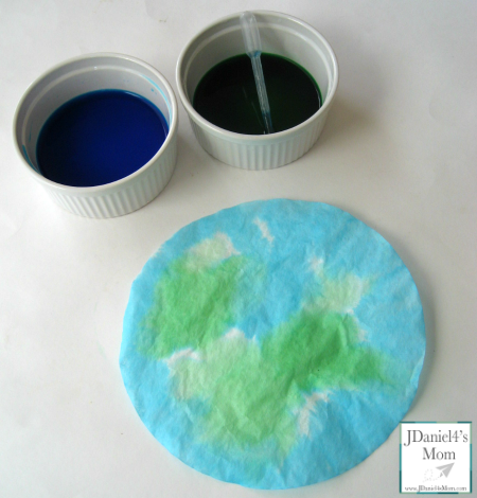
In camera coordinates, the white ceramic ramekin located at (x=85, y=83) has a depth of 52.5 cm.
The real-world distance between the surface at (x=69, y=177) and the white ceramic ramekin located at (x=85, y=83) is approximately 6.5 cm.
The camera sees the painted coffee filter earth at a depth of 49.7 cm.
